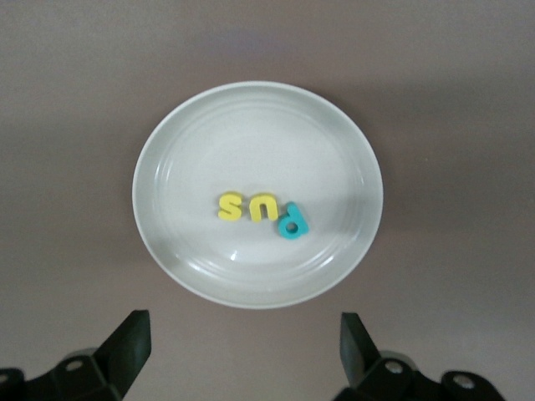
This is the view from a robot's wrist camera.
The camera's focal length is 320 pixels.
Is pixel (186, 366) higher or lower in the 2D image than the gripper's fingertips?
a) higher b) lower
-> b
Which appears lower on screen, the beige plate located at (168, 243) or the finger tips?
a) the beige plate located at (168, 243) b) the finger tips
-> b
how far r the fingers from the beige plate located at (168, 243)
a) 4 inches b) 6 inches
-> b
